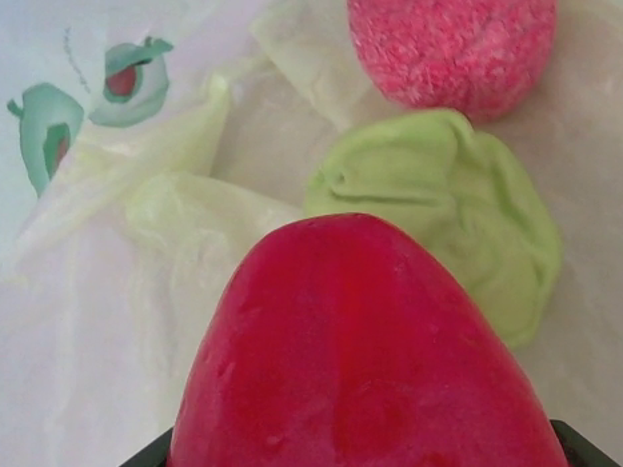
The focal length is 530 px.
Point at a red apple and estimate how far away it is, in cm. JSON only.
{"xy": [372, 419], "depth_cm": 7.0}
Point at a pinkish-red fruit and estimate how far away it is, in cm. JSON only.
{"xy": [452, 19], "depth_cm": 13.3}
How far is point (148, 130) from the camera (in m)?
0.256
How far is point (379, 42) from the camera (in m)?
0.142
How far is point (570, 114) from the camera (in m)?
0.159
